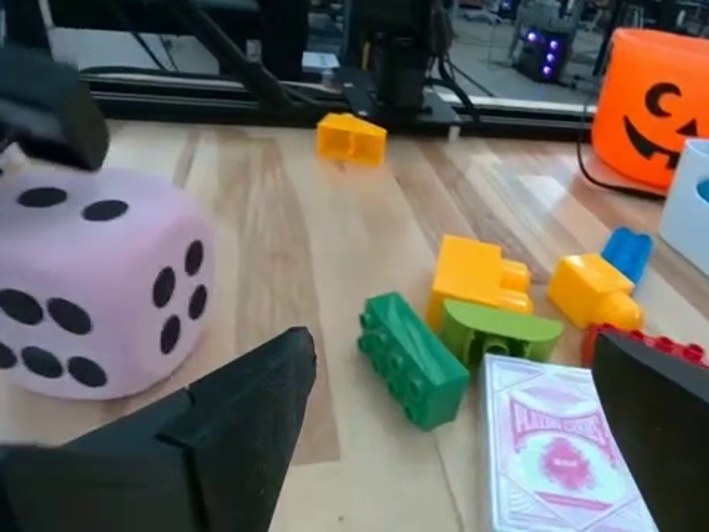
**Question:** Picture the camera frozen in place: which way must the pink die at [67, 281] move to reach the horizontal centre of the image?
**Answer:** right

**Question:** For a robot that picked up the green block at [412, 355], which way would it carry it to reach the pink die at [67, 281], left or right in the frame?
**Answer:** left

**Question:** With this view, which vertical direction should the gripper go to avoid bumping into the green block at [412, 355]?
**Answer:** up

